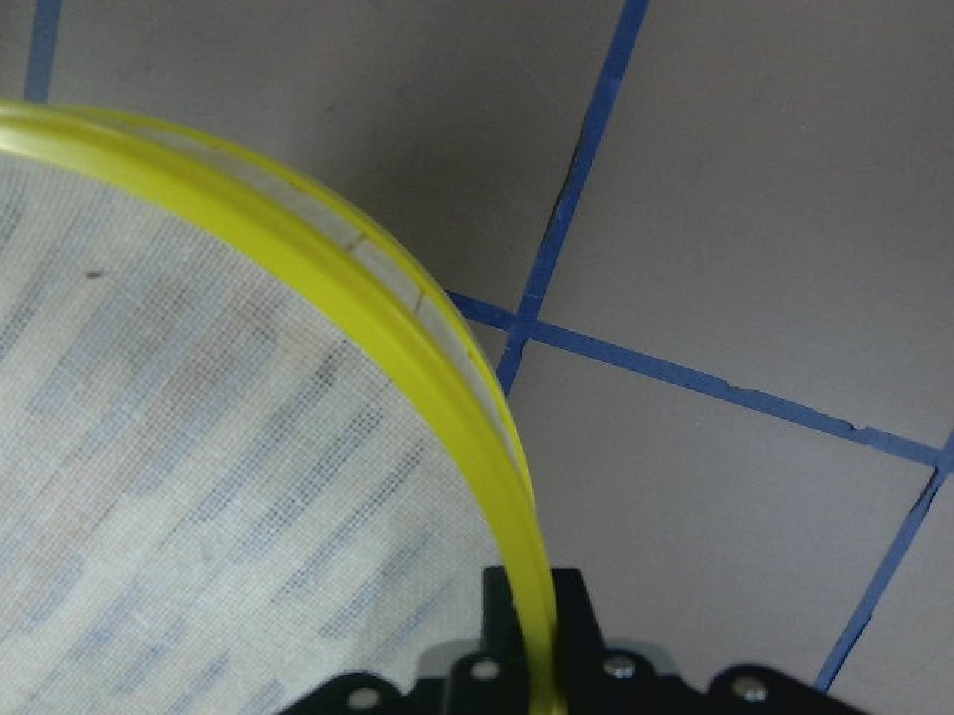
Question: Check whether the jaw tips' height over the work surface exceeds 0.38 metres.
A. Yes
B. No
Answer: B.

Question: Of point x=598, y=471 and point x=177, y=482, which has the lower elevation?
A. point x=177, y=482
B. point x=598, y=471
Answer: B.

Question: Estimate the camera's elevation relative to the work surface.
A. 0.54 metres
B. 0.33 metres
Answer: B.

